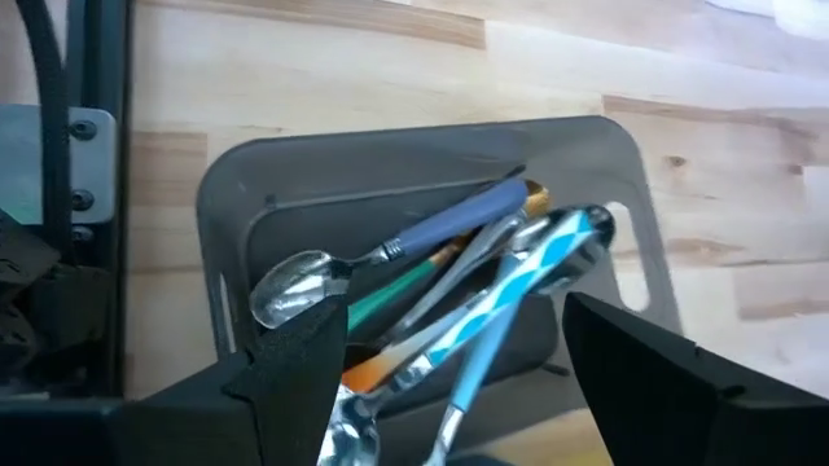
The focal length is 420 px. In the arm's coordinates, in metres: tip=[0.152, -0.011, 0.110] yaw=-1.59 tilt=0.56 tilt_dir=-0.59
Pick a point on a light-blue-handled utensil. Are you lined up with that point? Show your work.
Light-blue-handled utensil: at (520, 280)
Where the gripper would land: (377, 299)
Gap right in the picture ≈ 0.062 m
Gap up in the picture ≈ 0.009 m
Picture right, in the arm's axes = (cos(yaw), sin(yaw)) = (cos(-1.59), sin(-1.59)) = (-0.019, -1.000)
Picture up, in the arm's axes = (-sin(yaw), cos(yaw)) = (1.000, -0.019)
Move = gap right × picture right + gap up × picture up = 0.062 × (-0.019, -1.000) + 0.009 × (1.000, -0.019) = (0.008, -0.062) m
Target = tip + move = (0.152, -0.011) + (0.008, -0.062) = (0.160, -0.073) m
Distance to move = √(0.008² + (-0.062)²) = 0.063 m
Lined up (within 0.02 m)? 0.063 ≥ 0.02, so no
